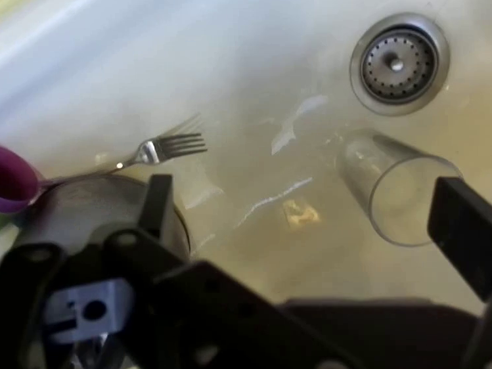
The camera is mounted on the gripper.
If the camera wanted to lean toward the drain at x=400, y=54, which way would it lean, left or right?
right
If I push the drain from its left side, will it move away from the centre or toward the centre of the photo?
away from the centre
